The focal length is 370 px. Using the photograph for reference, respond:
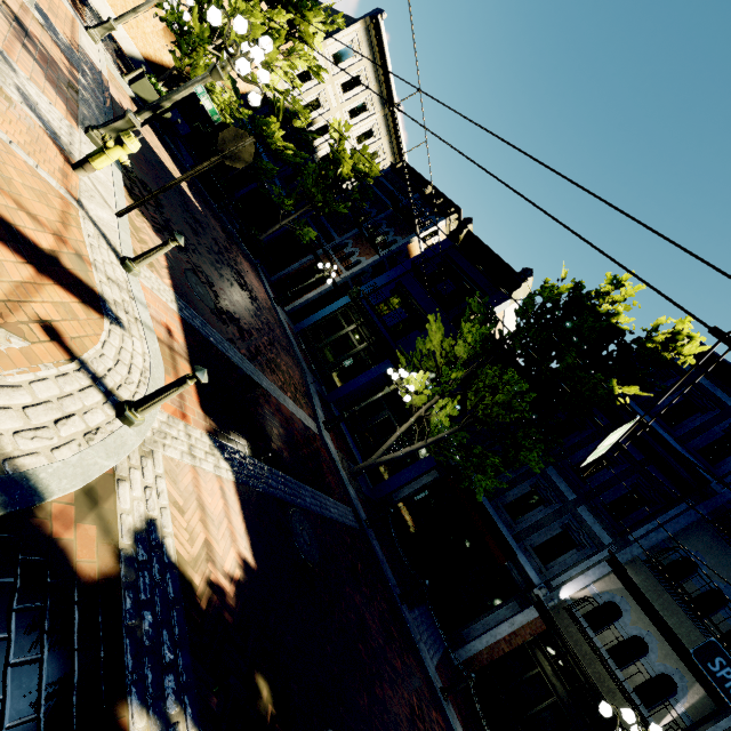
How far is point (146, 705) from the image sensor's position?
232cm

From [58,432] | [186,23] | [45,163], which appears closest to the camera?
[58,432]

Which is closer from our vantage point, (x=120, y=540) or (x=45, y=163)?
(x=120, y=540)

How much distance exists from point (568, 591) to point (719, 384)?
9.51m

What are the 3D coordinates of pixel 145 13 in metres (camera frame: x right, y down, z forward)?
(-10.22, -16.37, 16.98)

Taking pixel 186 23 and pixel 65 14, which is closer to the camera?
pixel 65 14

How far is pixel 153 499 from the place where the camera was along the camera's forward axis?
11.0 ft

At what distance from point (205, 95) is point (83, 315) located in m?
4.84

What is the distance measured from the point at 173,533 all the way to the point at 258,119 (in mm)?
17822

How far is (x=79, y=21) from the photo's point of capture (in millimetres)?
11195

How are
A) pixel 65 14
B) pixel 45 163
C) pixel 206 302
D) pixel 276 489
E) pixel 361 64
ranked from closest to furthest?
pixel 45 163 → pixel 276 489 → pixel 206 302 → pixel 65 14 → pixel 361 64

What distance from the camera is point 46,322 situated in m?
3.30

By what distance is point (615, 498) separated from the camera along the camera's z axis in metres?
13.2

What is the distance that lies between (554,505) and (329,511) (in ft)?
30.8

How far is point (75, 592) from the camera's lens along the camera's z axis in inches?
90.2

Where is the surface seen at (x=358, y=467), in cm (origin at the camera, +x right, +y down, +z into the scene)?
(-25, 345, 1232)

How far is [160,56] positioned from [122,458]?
2373 centimetres

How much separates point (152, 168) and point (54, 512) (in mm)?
11006

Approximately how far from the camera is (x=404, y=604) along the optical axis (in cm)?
956

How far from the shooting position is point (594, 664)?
437 inches

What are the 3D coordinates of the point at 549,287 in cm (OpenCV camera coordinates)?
(531, -225, 1052)

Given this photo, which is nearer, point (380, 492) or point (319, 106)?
point (380, 492)

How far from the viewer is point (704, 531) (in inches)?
469
